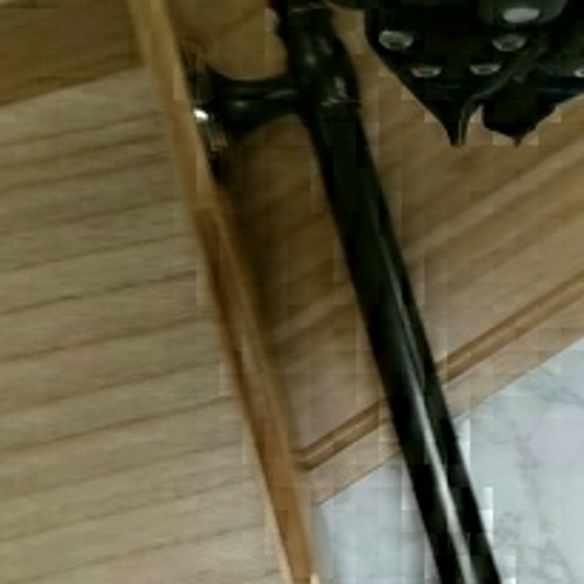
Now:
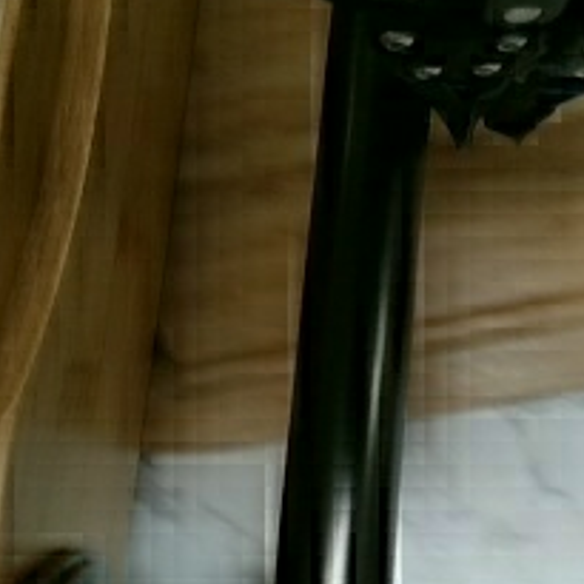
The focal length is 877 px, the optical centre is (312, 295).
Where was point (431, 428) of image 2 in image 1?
[353, 491]
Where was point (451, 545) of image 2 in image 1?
[389, 550]
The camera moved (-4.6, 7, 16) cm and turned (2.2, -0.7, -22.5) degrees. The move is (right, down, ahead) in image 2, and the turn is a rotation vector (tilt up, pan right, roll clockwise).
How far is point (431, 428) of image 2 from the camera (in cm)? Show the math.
Same point in image 1: (353, 491)
Lens distortion: small
With the camera's turn undone = (353, 491) rotated by (-2.2, 0.7, 22.5) degrees = (278, 529)
Parallax in x = 278 - 431 = -153 px
Pixels from centre = 278 - 312 = -34 px
Depth = (focal length × move right - pixels from centre × move ahead) / parallax = (877 × (-4.6) - (-34) × 16) / (-153) = (-4034.2 - (-544)) / (-153) = -3490.2 / (-153) = 22.8 cm
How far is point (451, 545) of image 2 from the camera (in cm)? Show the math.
Same point in image 1: (389, 550)
Lens distortion: small
With the camera's turn undone = (389, 550) rotated by (-2.2, 0.7, 22.5) degrees = (289, 599)
Parallax in x = 289 - 451 = -162 px
Pixels from centre = 289 - 312 = -23 px
Depth = (focal length × move right - pixels from centre × move ahead) / parallax = (877 × (-4.6) - (-23) × 16) / (-162) = (-4034.2 - (-368)) / (-162) = -3666.2 / (-162) = 22.6 cm
